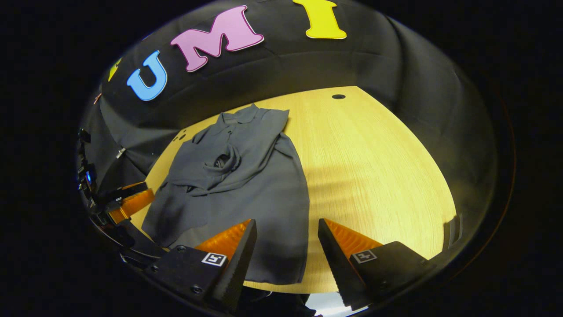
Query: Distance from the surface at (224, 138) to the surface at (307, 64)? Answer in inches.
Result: 18.9
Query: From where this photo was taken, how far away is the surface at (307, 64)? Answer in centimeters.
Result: 44.0
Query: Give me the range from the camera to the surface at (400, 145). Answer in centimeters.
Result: 23.8
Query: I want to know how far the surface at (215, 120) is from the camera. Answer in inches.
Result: 25.2
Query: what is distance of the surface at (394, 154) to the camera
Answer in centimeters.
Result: 23.0
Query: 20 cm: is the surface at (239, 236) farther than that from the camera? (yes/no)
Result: No
